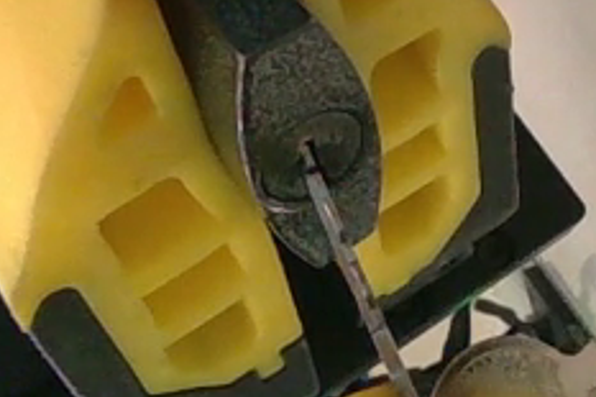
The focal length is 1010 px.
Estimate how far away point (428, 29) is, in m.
0.103
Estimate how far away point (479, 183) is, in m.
0.126
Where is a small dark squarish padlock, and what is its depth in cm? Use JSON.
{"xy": [274, 83], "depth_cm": 8.8}
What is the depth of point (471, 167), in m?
0.123
